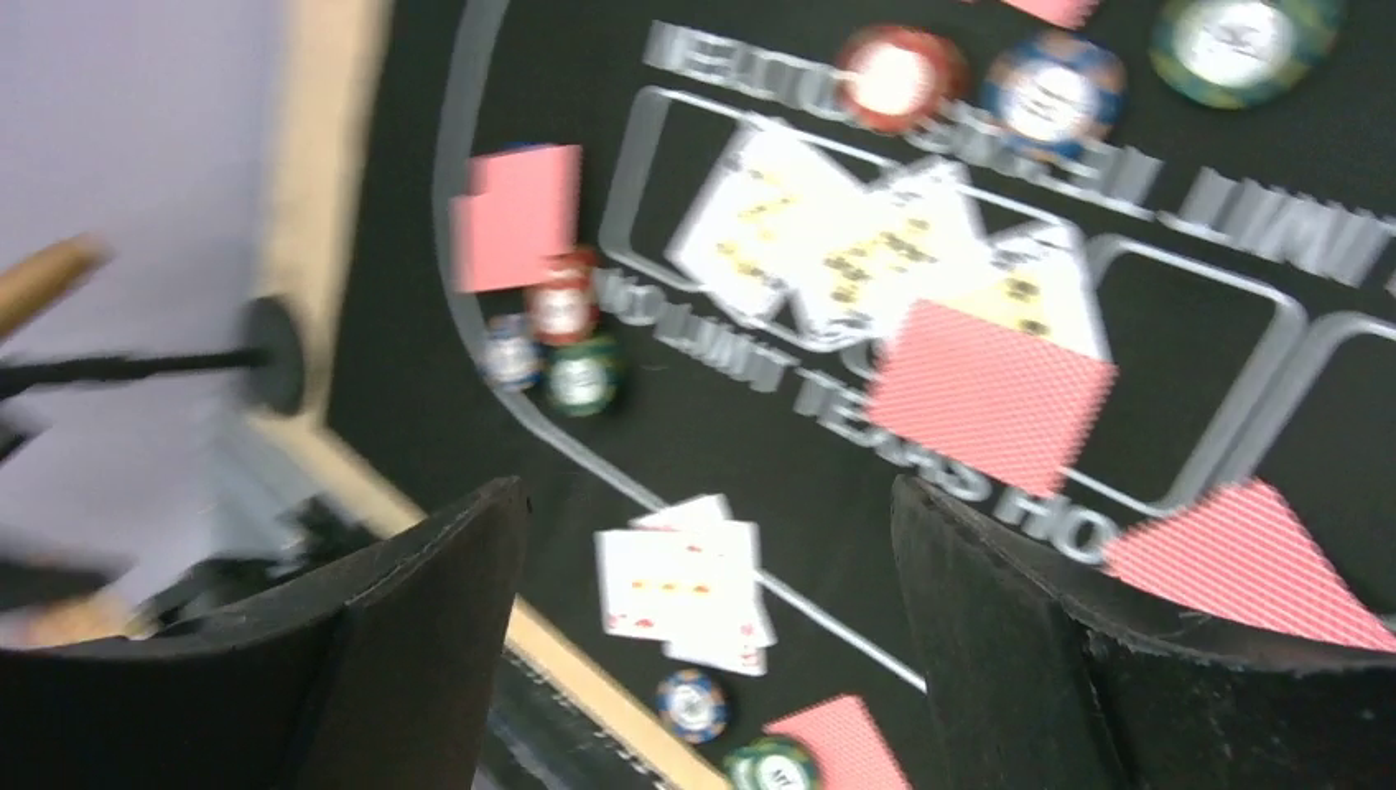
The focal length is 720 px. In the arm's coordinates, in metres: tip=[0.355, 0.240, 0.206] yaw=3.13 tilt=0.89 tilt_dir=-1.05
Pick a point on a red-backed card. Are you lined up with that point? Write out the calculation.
Red-backed card: pixel (986, 394)
Going straight down, the gripper lands at: (946, 430)
Gap right in the picture ≈ 0.017 m
Gap up in the picture ≈ 0.017 m
Picture right, in the arm's axes = (cos(yaw), sin(yaw)) = (cos(3.13), sin(3.13)) = (-1.000, 0.012)
Picture up, in the arm's axes = (-sin(yaw), cos(yaw)) = (-0.012, -1.000)
Move = gap right × picture right + gap up × picture up = 0.017 × (-1.000, 0.012) + 0.017 × (-0.012, -1.000) = (-0.017, -0.017) m
Target = tip + move = (0.355, 0.240) + (-0.017, -0.017) = (0.338, 0.223) m
Length of the move = √((-0.017)² + (-0.017)²) = 0.024 m
Lined up (within 0.02 m)? 0.024 ≥ 0.02, so no
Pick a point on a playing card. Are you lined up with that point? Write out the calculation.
Playing card: pixel (777, 188)
Going straight down, the gripper lands at: (946, 430)
Gap right in the picture ≈ -0.083 m
Gap up in the picture ≈ 0.116 m
Picture right, in the arm's axes = (cos(yaw), sin(yaw)) = (cos(3.13), sin(3.13)) = (-1.000, 0.012)
Picture up, in the arm's axes = (-sin(yaw), cos(yaw)) = (-0.012, -1.000)
Move = gap right × picture right + gap up × picture up = -0.083 × (-1.000, 0.012) + 0.116 × (-0.012, -1.000) = (0.082, -0.117) m
Target = tip + move = (0.355, 0.240) + (0.082, -0.117) = (0.437, 0.123) m
Length of the move = √(0.082² + (-0.117)²) = 0.143 m
Lined up (within 0.02 m)? 0.143 ≥ 0.02, so no
